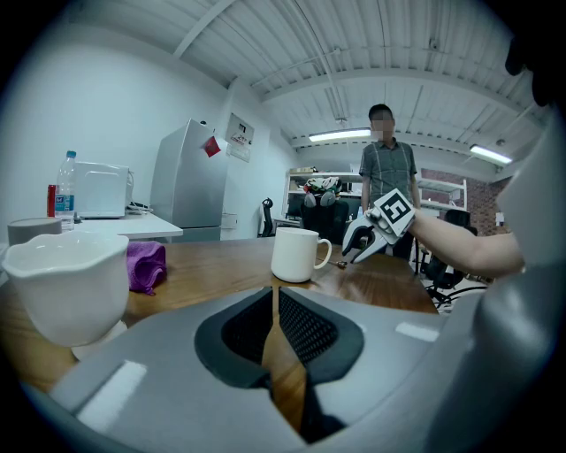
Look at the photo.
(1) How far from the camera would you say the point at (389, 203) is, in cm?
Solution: About 24.5 cm.
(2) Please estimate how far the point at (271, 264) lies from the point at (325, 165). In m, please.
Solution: About 3.361 m.
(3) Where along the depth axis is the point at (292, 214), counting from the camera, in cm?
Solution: About 217.0 cm.
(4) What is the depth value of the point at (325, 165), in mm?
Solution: About 3077 mm.
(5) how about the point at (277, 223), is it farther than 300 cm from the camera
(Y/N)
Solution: N.
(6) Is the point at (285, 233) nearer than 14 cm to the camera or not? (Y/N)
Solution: N.
